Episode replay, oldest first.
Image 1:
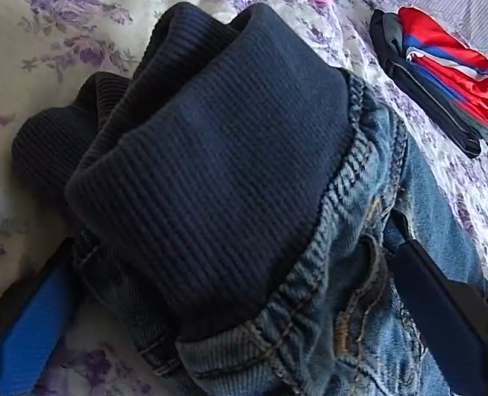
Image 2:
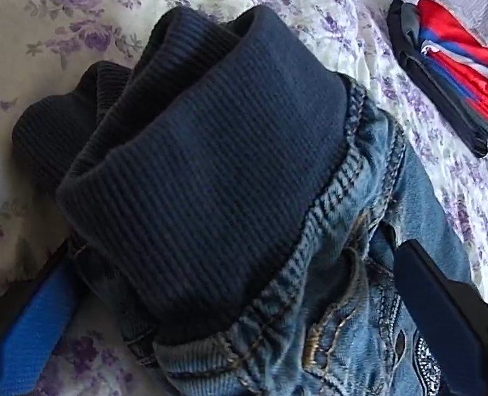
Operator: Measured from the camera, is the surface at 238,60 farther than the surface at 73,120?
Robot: no
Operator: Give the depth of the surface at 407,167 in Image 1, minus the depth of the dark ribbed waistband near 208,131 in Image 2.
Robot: 55 mm
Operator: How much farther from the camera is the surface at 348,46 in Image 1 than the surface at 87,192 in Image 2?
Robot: 341 mm
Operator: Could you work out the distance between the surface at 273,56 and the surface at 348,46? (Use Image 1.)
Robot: around 376 mm
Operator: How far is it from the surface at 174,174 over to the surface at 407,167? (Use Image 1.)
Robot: around 96 mm
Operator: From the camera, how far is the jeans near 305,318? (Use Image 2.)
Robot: around 87 mm
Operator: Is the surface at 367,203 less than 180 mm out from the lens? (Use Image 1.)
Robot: yes
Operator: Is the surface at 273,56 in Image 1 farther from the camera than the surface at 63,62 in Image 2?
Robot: no
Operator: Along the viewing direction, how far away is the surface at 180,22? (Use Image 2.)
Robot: around 76 mm
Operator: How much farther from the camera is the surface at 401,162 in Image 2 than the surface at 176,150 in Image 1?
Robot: 62 mm
